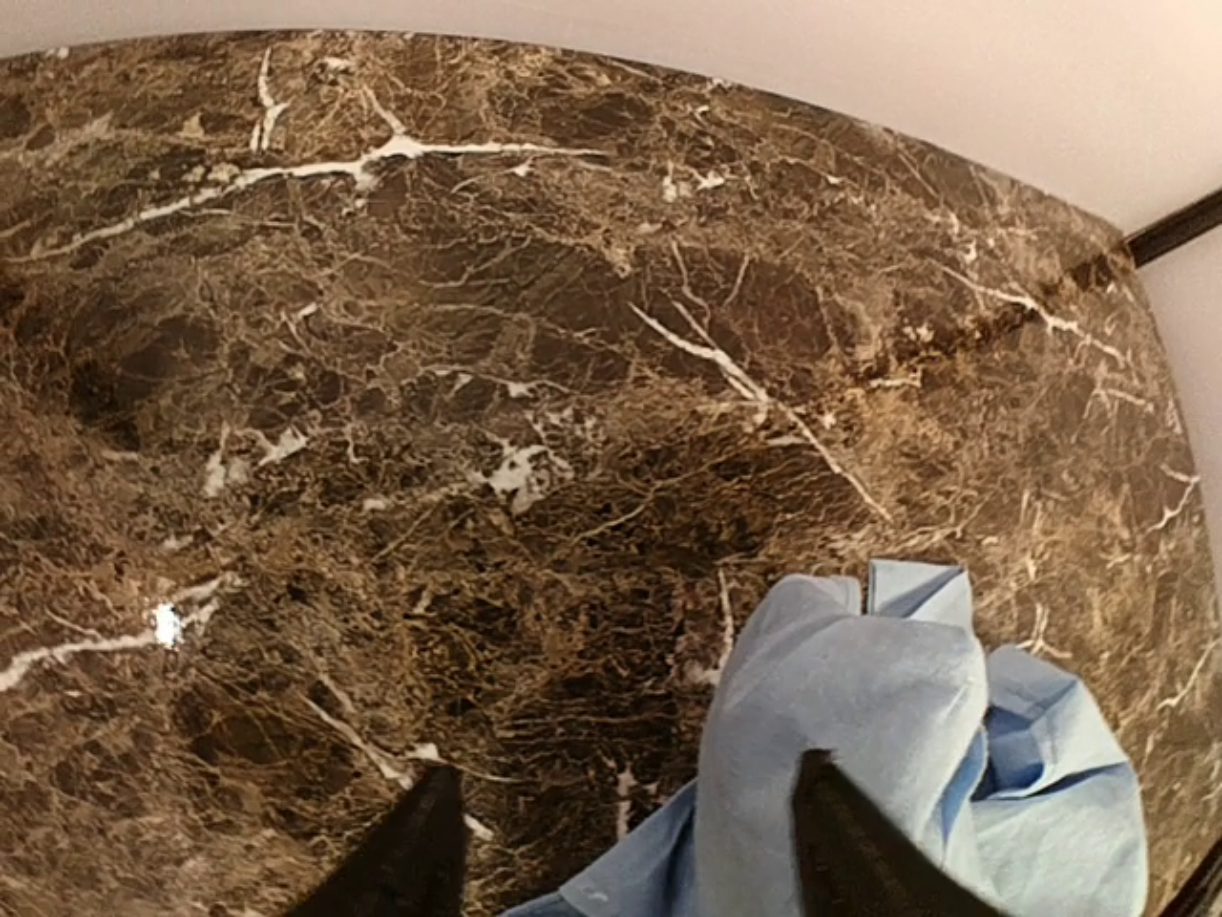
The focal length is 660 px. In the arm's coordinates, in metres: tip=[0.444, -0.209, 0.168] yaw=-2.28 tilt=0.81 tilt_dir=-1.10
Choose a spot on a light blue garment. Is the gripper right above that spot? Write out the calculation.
Light blue garment: at (990, 793)
Where the gripper would land: (469, 721)
Offset right in the image: about 0.217 m
Offset up in the image: about -0.053 m
Image right, in the arm's axes = (cos(yaw), sin(yaw)) = (cos(-2.28), sin(-2.28)) = (-0.651, -0.759)
Image up, in the arm's axes = (-sin(yaw), cos(yaw)) = (0.759, -0.651)
Move = offset right * image right + offset up * image up = 0.217 * (-0.651, -0.759) + (-0.053) * (0.759, -0.651) = (-0.181, -0.130) m
Goal = tip + move = (0.444, -0.209) + (-0.181, -0.130) = (0.263, -0.339) m
Distance to move = sqrt((-0.181)^2 + (-0.130)^2) = 0.223 m
Lined up (within 0.02 m)? 0.223 >= 0.02, so no
